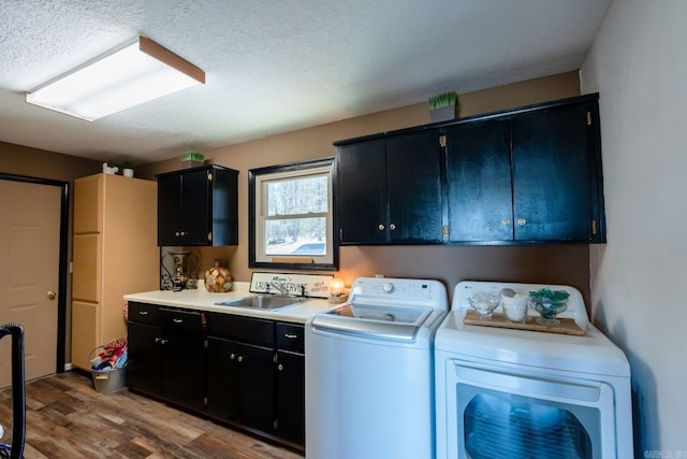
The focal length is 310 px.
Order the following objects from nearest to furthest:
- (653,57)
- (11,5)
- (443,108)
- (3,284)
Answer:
(653,57) → (11,5) → (443,108) → (3,284)

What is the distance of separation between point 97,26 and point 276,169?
1.56 metres

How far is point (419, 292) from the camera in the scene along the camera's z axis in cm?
208

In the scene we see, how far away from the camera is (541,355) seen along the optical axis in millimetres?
1210

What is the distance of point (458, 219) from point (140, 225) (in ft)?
10.7

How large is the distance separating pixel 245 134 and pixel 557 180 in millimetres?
2497

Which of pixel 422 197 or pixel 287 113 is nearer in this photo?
pixel 422 197

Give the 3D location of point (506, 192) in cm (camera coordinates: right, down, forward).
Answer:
(88, -20, 168)

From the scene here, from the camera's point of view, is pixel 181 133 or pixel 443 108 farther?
pixel 181 133

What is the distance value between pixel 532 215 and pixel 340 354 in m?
1.24

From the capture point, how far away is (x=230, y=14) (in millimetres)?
1392

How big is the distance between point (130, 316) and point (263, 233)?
1405 mm

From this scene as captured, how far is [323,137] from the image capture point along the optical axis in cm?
268

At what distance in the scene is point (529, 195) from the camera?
163 cm

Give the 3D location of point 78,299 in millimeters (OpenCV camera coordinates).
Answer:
(-2782, 734, 3281)

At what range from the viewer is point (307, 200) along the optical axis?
109 inches

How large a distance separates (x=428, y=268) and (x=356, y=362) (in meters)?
0.92

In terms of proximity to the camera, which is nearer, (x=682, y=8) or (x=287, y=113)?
(x=682, y=8)

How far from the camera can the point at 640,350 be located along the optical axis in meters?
1.17

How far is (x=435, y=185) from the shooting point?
73.8 inches

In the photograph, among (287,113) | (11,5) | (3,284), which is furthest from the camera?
(3,284)

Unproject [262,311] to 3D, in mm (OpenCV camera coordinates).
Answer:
(-548, 551, 2109)

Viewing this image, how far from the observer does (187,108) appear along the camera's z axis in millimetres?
2318
